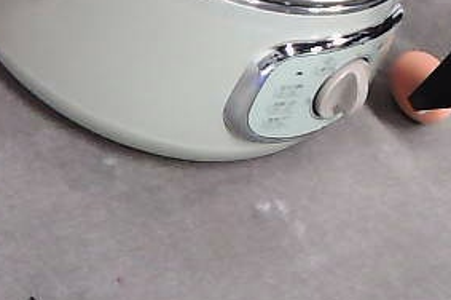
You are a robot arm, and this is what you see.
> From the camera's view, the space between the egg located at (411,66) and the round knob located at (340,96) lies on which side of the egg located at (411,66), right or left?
Left
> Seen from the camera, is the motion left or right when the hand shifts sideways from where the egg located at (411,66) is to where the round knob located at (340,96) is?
Left
